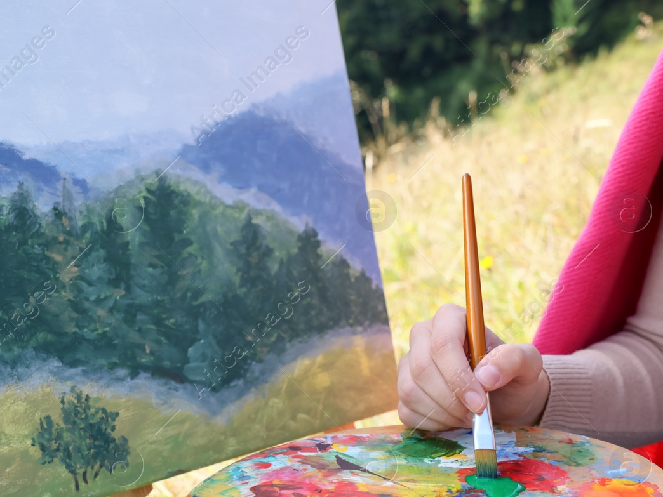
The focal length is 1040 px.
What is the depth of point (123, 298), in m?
0.832
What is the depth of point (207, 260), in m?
0.878
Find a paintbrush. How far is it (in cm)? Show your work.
Position in the image: (477, 334)
Endpoints: (465, 176), (488, 477)
Size in pixels = √((488 - 465)² + (477 - 176)²) = 302 px
True size ≈ 21.7 cm
Distance from the camera = focal length · true size / size in pixels = 1040 · 21.7 / 302 = 74.7 cm
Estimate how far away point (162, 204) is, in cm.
85.4
